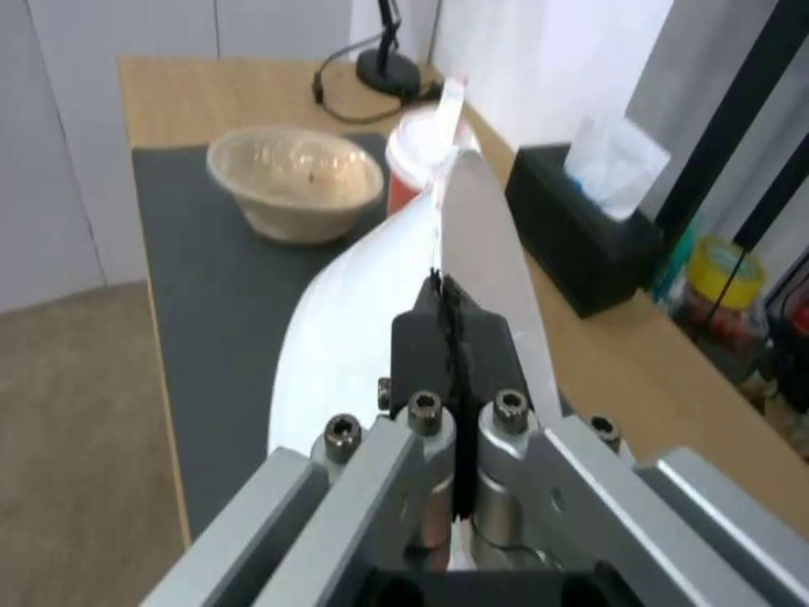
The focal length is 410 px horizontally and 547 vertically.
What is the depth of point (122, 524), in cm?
95.9
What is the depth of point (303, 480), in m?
0.07
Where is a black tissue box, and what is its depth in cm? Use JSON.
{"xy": [597, 258], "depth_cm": 54.5}
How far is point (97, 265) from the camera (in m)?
1.28
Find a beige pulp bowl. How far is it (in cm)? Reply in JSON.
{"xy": [302, 184], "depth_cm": 56.7}
